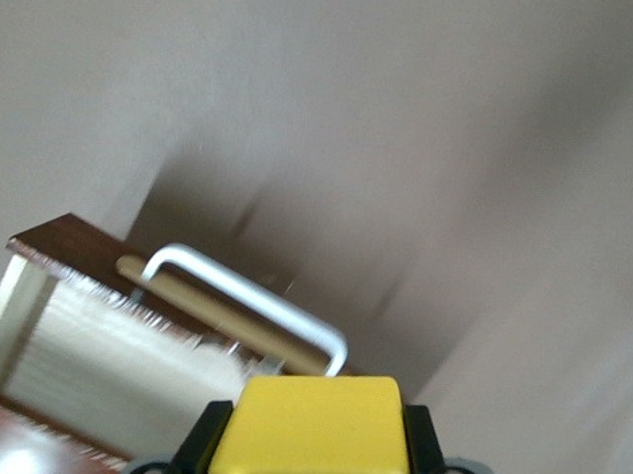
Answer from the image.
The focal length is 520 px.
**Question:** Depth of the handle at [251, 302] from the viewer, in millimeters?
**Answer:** 385 mm

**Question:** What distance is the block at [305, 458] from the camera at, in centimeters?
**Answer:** 12.6 cm

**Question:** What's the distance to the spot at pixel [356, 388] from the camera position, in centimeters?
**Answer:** 15.8 cm

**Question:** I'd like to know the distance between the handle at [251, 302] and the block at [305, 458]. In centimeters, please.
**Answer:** 26.2 cm

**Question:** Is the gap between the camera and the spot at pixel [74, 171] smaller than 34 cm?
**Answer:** no

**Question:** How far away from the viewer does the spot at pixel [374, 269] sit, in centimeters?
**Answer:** 54.0 cm

